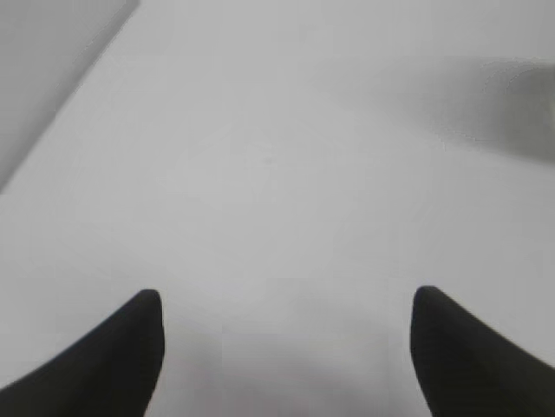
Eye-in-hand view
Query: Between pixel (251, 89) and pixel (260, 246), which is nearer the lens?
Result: pixel (260, 246)
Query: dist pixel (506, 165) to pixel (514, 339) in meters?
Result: 0.079 metres
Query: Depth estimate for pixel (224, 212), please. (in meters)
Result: 0.229 metres
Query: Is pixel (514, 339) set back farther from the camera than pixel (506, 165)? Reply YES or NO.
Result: NO
